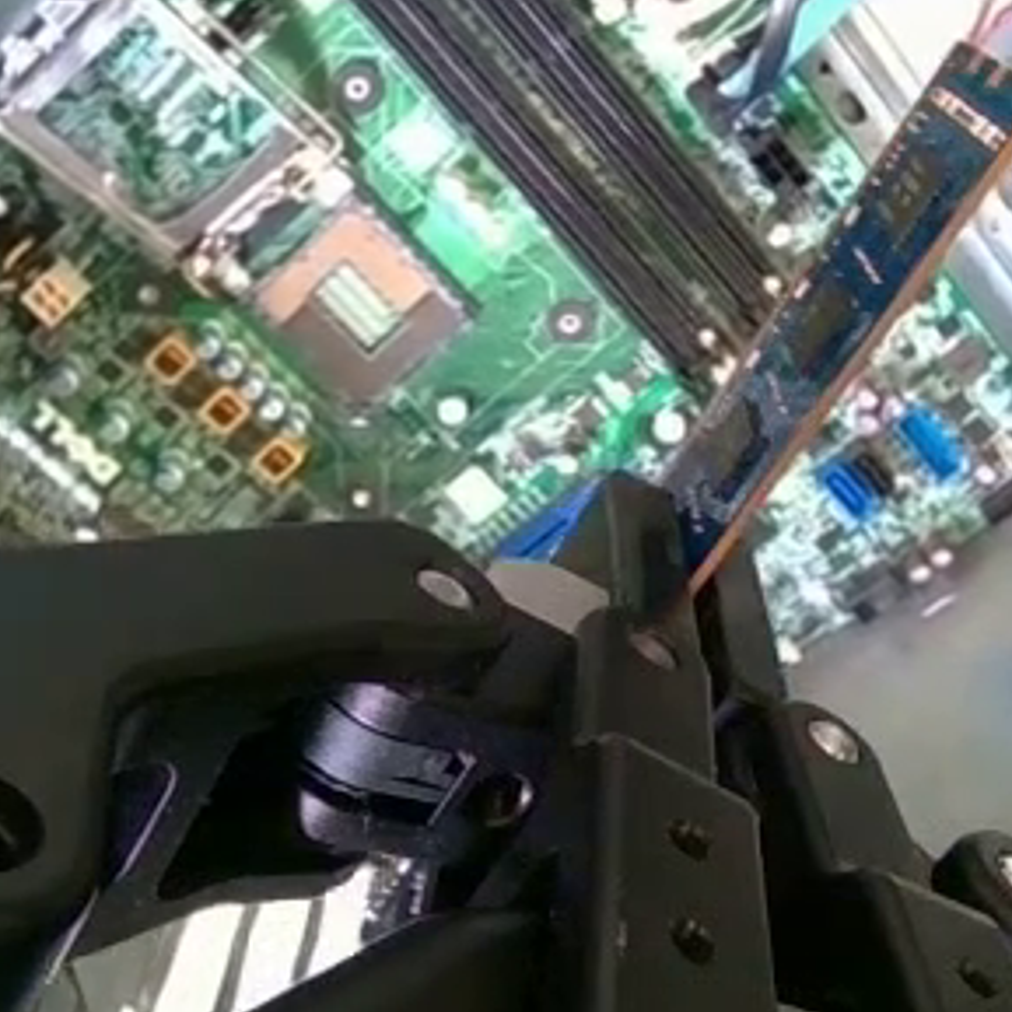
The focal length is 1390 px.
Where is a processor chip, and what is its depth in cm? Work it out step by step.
Pixel: (362, 302)
Endpoints: (306, 245), (410, 368)
Size in the image = sqrt((410 - 306)^2 + (368 - 245)^2) = 161 px
True size: about 3.9 cm
Depth = focal length * true size / size in the image = 1390 * 3.9 / 161 = 33.7 cm
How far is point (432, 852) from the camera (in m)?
0.111
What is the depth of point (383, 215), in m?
0.339
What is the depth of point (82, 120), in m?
0.327
